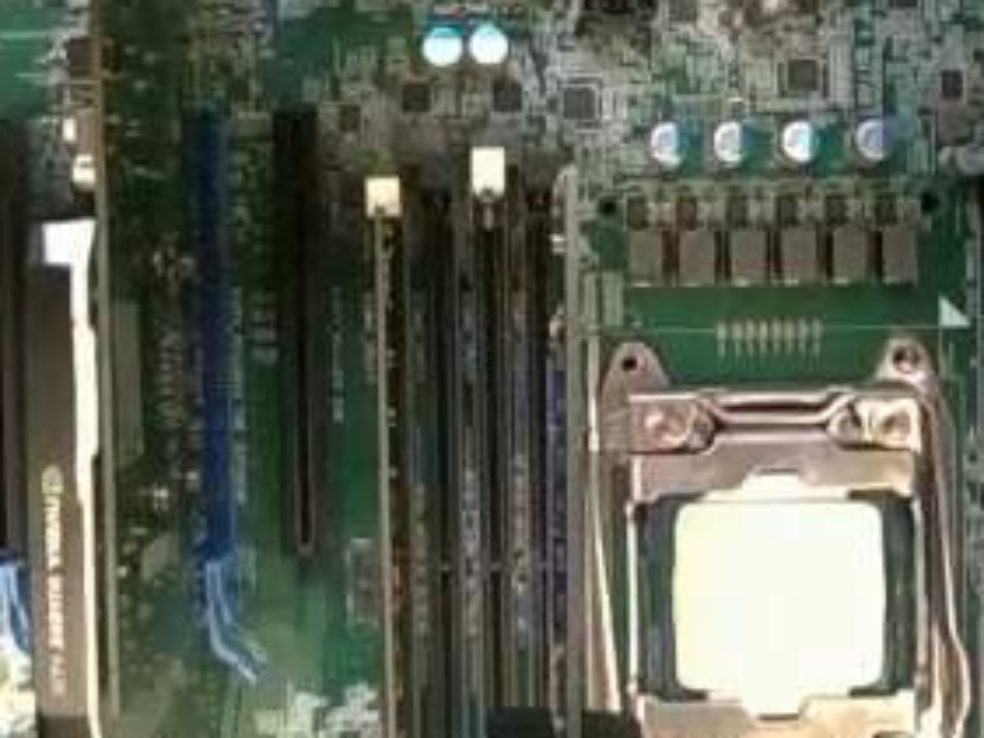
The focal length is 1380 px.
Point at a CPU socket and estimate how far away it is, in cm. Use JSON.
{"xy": [779, 550], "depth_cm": 27.9}
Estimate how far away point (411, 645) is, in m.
0.28
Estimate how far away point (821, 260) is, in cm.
28.3
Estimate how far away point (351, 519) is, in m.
0.29
